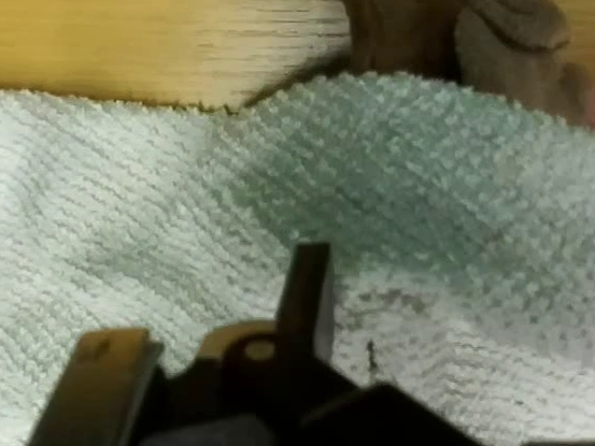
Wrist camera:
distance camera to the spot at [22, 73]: 26.5 cm.
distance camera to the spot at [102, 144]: 26.3 cm.
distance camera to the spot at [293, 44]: 25.2 cm.
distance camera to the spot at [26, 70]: 26.5 cm.
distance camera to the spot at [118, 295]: 26.0 cm.
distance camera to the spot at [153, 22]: 25.6 cm.
